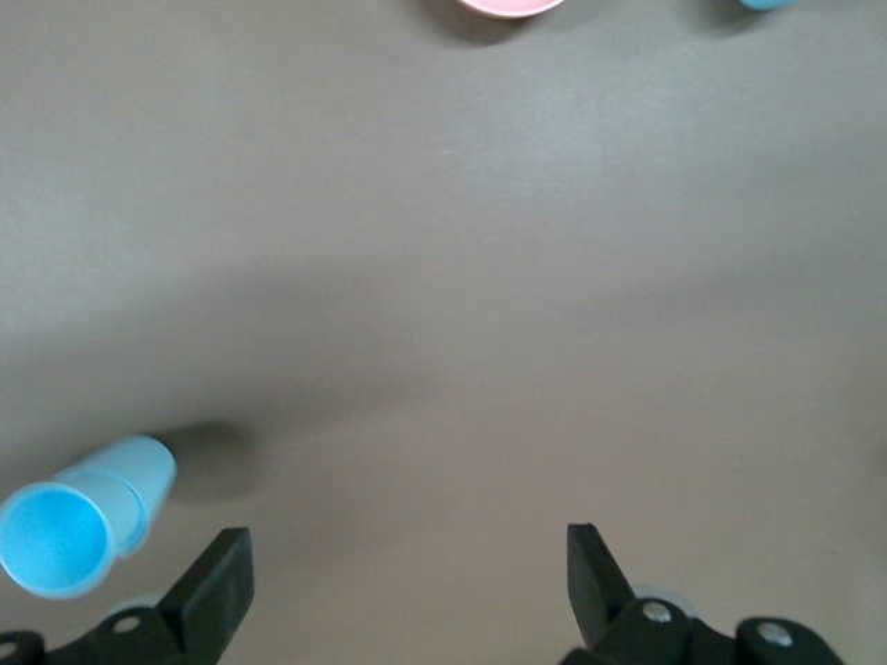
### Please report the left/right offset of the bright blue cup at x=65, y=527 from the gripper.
left 260 millimeters

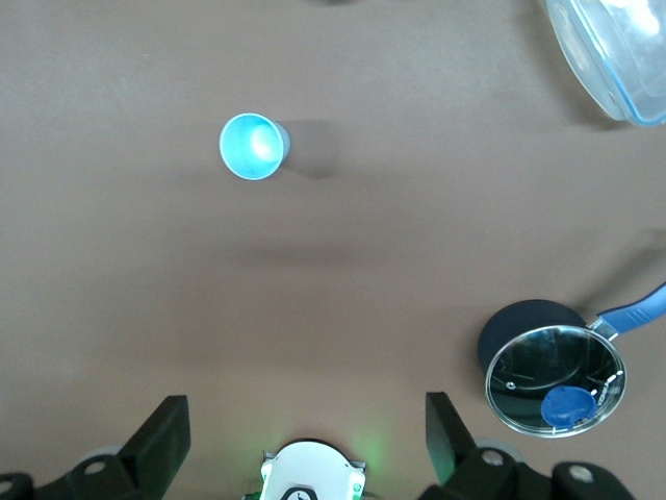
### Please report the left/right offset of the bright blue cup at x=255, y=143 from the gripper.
left 94 millimeters

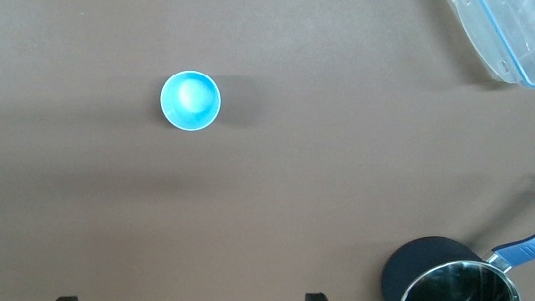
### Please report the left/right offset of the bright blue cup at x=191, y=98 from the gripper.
left 26 millimeters

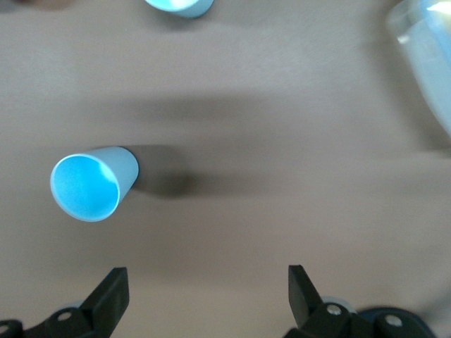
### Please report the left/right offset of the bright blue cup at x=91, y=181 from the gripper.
left 162 millimeters

